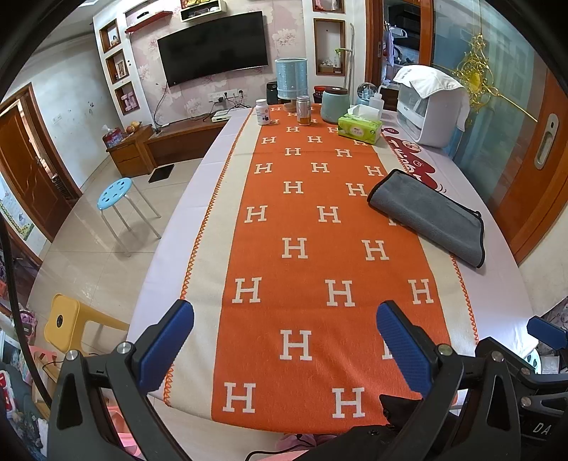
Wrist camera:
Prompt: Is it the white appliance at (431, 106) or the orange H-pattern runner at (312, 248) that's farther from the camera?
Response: The white appliance.

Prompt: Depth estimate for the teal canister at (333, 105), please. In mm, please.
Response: 671 mm.

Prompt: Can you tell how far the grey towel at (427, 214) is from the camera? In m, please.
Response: 0.402 m.

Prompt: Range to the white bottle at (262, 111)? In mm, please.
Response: 713 mm.

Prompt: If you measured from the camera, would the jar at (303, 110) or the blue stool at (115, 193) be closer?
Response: The jar.

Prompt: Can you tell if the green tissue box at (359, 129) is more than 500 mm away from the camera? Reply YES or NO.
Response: YES.

